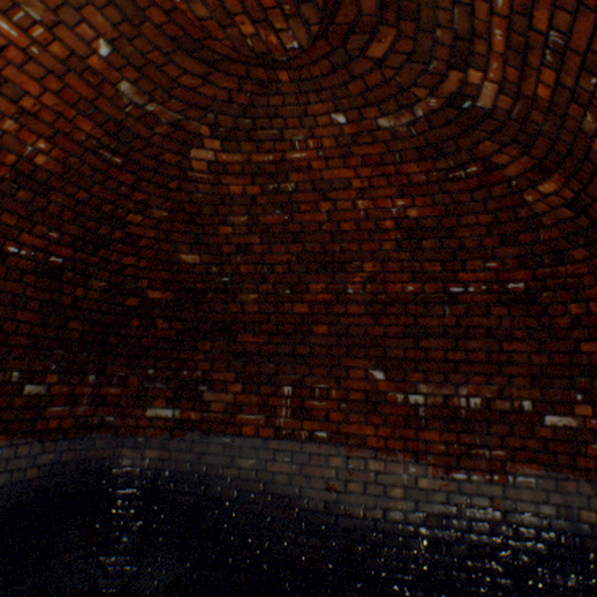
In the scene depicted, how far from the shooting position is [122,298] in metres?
4.75

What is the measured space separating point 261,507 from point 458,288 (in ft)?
8.32

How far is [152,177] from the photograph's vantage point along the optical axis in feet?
13.3

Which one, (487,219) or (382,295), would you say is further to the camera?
(382,295)

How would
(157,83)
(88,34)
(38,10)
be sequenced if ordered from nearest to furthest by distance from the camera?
(38,10), (88,34), (157,83)

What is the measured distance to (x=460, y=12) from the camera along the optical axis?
2407 mm

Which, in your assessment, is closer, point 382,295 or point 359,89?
point 359,89

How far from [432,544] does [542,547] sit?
79cm

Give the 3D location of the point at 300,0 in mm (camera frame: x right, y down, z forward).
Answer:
(8, -1502, 2514)

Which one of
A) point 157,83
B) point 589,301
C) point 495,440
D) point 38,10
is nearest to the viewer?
point 38,10

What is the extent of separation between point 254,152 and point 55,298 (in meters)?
1.98

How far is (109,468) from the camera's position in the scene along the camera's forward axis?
16.0 feet

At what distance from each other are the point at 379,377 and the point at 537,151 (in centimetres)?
220

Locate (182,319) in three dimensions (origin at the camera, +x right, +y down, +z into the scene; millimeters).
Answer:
(-1113, 190, 4974)

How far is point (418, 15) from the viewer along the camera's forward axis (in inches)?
101

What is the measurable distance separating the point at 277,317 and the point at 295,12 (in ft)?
8.80

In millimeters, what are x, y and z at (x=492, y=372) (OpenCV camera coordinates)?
(1549, 583, 4174)

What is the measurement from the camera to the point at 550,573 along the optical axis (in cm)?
391

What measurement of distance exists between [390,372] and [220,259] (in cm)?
180

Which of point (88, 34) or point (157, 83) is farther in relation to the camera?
point (157, 83)

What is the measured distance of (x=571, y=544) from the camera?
387 centimetres

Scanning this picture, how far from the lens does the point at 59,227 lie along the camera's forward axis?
152 inches

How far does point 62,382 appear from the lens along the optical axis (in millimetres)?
4446
